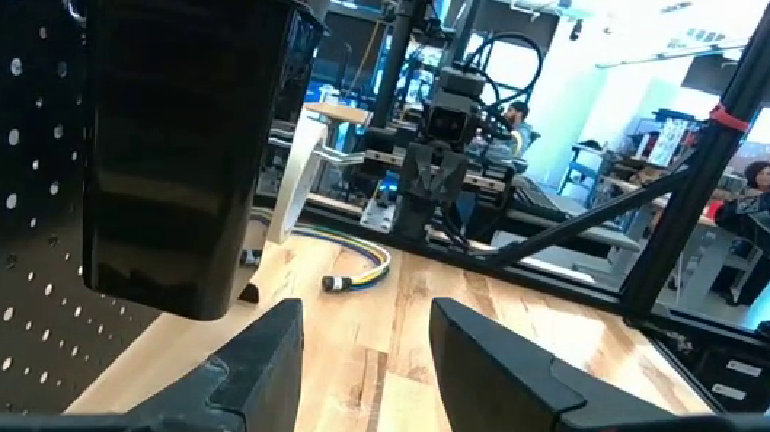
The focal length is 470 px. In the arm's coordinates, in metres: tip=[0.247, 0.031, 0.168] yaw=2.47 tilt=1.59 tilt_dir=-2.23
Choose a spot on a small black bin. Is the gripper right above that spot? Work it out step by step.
Small black bin: at (203, 41)
Where the gripper would land: below the picture
Offset right in the picture ≈ -0.070 m
Offset up in the picture ≈ 0.080 m
Picture right, in the arm's axes = (cos(yaw), sin(yaw)) = (cos(2.47), sin(2.47)) = (-0.783, 0.622)
Picture up, in the arm's axes = (-sin(yaw), cos(yaw)) = (-0.622, -0.783)
Move = offset right × picture right + offset up × picture up = -0.070 × (-0.783, 0.622) + 0.080 × (-0.622, -0.783) = (0.005, -0.106) m
New position = tip + move = (0.247, 0.031) + (0.005, -0.106) = (0.252, -0.075) m
Distance to move = √(0.005² + (-0.106)²) = 0.106 m
Lined up (within 0.02 m)? 0.106 ≥ 0.02, so no
